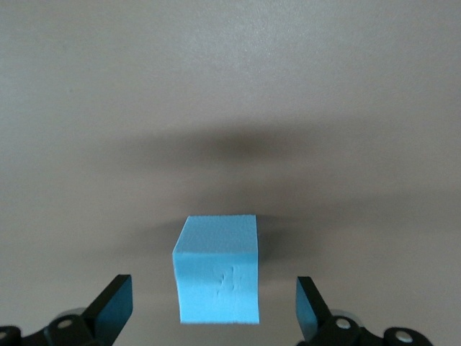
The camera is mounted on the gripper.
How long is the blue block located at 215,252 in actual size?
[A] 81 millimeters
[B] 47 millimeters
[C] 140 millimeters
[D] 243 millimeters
A
